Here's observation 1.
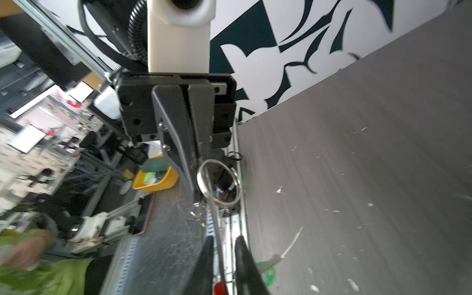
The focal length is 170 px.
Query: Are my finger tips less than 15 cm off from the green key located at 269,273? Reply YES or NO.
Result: NO
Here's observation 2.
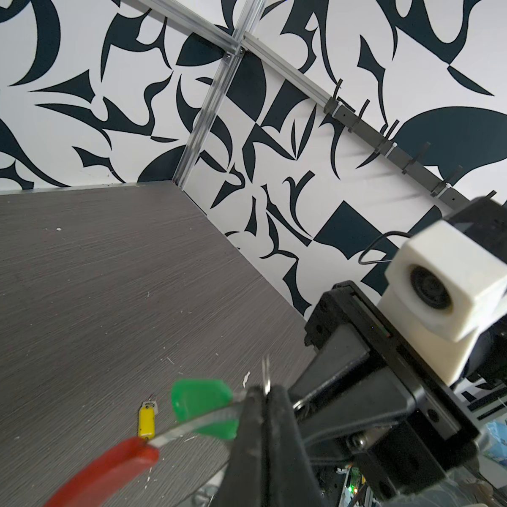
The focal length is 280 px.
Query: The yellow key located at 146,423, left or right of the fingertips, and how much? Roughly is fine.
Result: 16 cm left
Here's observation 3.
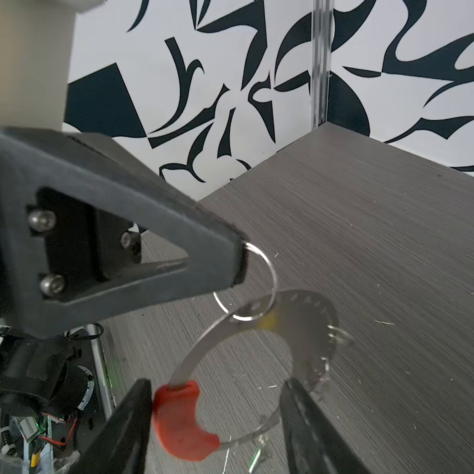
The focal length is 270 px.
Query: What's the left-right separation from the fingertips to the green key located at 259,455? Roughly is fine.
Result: 5 cm right
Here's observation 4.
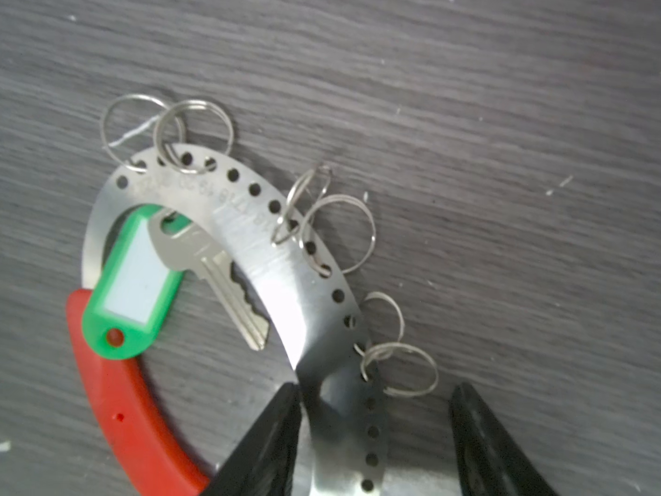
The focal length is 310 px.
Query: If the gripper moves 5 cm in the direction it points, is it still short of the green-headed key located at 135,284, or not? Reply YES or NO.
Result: NO
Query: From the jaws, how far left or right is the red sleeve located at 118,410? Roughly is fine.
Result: 8 cm left
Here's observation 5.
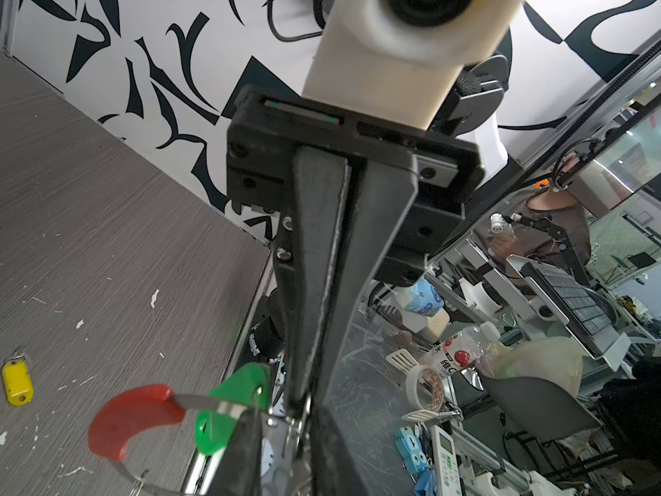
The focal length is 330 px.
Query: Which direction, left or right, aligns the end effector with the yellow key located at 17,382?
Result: left
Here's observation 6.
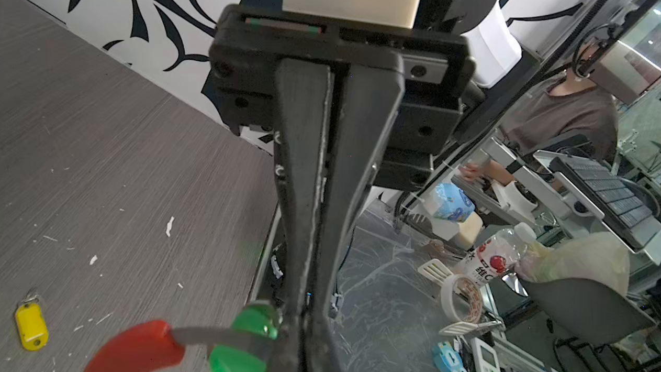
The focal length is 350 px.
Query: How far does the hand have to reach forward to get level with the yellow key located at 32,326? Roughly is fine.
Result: 19 cm
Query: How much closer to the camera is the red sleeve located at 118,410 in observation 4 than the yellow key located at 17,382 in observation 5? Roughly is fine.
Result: 26 cm
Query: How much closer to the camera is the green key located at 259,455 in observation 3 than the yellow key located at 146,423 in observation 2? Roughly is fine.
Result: 10 cm
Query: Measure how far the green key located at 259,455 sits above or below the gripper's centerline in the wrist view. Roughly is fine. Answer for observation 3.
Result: 25 cm down
